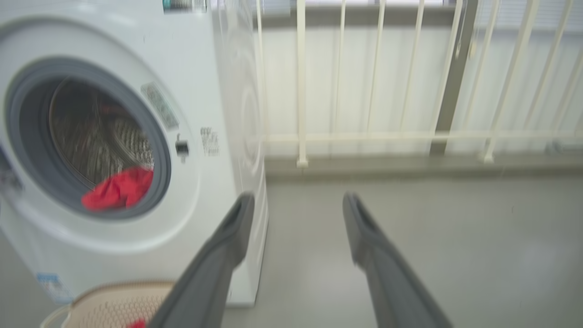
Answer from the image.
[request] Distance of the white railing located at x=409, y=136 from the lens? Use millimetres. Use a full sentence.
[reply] By my estimate, the white railing located at x=409, y=136 is 1341 millimeters from the camera.
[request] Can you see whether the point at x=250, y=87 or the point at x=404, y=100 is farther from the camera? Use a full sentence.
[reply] Of the point at x=250, y=87 and the point at x=404, y=100, the one sitting further away is the point at x=404, y=100.
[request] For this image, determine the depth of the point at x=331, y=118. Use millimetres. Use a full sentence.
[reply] The point at x=331, y=118 has a depth from the camera of 1386 millimeters.
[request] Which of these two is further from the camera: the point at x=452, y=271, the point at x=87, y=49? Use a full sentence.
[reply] Seen from the camera, of the point at x=452, y=271 and the point at x=87, y=49 the further one is the point at x=452, y=271.
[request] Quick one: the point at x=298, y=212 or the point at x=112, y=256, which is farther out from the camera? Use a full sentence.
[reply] Comparing the point at x=298, y=212 and the point at x=112, y=256, the more distant object is the point at x=298, y=212.
